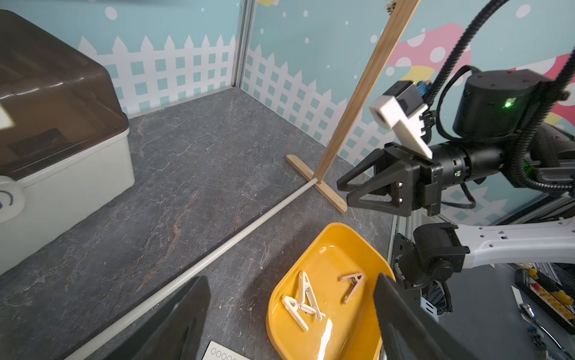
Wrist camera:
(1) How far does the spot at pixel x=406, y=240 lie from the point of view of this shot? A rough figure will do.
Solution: Around 21 in.
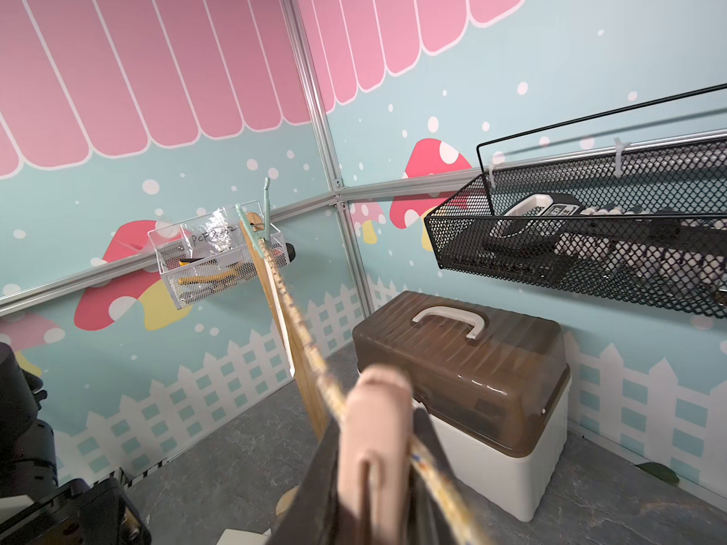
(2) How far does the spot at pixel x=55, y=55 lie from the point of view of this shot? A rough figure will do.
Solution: Around 23 in.
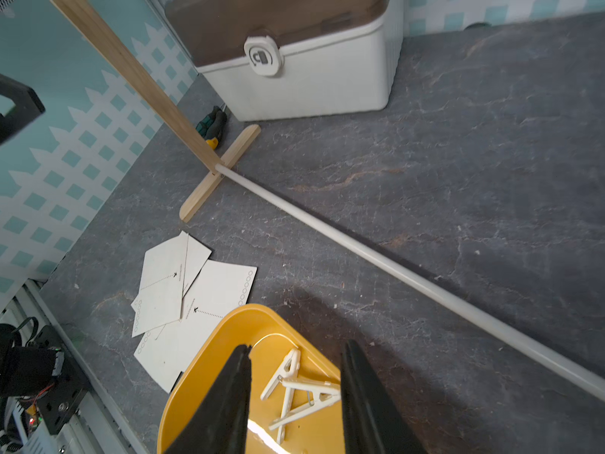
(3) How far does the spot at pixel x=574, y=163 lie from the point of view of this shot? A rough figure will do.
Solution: Around 11 in.
